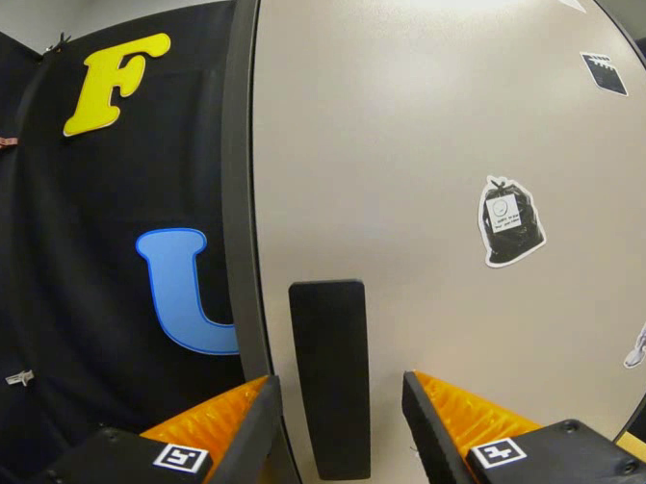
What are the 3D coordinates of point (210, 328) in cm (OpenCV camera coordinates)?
(-19.5, 16.9, 50.0)

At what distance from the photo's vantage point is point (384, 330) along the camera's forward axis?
14.8 cm

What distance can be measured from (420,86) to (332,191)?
8.3 cm

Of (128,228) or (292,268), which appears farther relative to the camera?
(128,228)

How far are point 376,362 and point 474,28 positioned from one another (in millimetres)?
241

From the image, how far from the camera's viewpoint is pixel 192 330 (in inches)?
19.57

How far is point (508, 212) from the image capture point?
0.475ft

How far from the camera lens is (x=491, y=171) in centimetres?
14.4

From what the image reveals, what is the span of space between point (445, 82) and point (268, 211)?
0.410 feet

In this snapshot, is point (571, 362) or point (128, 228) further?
point (128, 228)

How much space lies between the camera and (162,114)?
529 mm

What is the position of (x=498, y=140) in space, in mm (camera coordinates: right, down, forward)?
(93, -63, 143)

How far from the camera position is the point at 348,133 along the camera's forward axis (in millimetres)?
147

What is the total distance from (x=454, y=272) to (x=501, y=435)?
0.09m

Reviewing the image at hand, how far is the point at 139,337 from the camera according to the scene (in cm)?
48.8

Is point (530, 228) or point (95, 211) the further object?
point (95, 211)

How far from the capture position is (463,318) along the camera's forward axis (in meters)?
0.15
